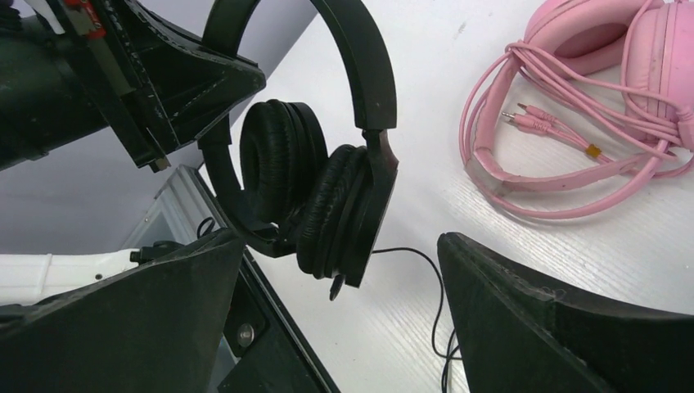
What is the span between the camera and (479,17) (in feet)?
1.462

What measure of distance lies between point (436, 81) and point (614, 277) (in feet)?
0.944

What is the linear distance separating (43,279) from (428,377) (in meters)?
0.401

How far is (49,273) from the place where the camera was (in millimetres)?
356

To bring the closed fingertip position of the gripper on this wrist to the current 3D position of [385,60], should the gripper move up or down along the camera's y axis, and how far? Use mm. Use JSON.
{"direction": "up", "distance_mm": 77}

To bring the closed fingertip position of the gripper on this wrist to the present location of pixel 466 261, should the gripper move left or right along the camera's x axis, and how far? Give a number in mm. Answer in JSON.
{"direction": "right", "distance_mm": 44}

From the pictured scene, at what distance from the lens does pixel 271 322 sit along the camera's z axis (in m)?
0.470

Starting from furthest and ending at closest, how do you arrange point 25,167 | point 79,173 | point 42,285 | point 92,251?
point 92,251 > point 79,173 > point 25,167 > point 42,285

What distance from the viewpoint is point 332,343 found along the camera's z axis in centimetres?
42.2

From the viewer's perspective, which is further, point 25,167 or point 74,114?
point 25,167

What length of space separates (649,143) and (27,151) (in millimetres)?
403

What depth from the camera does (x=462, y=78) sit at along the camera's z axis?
0.433 metres

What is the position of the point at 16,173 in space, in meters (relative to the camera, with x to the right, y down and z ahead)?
(-0.506, -0.032, 0.540)

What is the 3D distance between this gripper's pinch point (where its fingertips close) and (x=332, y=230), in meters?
0.015

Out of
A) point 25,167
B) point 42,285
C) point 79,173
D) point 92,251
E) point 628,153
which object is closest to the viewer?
point 628,153

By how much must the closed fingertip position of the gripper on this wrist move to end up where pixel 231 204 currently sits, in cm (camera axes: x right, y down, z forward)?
(-7.3, -1.2, 8.5)

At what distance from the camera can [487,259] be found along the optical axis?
4.26 inches

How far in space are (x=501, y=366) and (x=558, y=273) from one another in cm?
28.2

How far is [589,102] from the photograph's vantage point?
0.957ft

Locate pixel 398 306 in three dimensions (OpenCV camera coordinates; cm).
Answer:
(6.0, 12.5, 39.4)

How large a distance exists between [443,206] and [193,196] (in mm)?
455

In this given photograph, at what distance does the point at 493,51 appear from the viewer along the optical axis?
42.2 cm

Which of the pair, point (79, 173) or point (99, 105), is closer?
point (99, 105)

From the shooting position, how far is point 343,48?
14.5 centimetres

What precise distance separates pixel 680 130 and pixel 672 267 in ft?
0.372

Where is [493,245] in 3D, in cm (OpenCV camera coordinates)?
(15.3, 5.2, 36.1)
